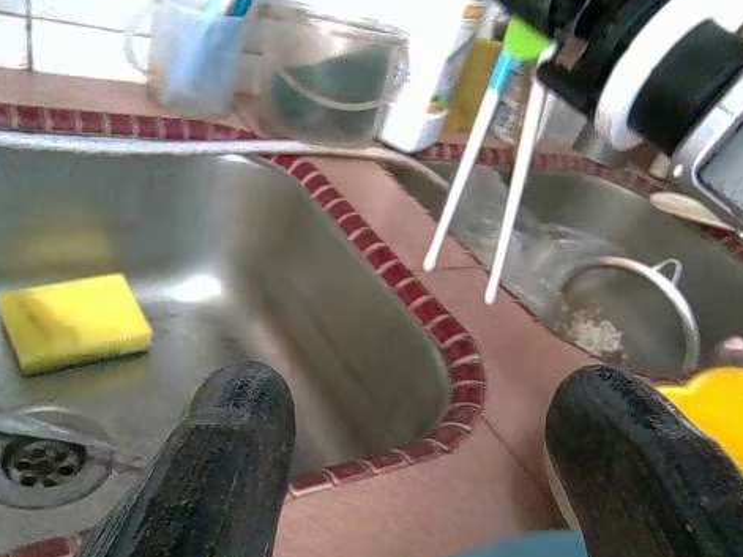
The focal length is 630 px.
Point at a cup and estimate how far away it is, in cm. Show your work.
Pixel: (194, 49)
Edge pixels: (124, 40), (238, 65)
Size in the image = sqrt((238 - 124)^2 + (65 - 40)^2) = 117 px
True size ≈ 9.1 cm
Depth = focal length * true size / size in the image = 630 * 9.1 / 117 = 49.0 cm
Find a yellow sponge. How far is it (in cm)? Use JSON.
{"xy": [79, 321], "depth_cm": 46.6}
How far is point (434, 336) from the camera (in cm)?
38.1
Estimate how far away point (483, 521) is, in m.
0.268
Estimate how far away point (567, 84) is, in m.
0.265
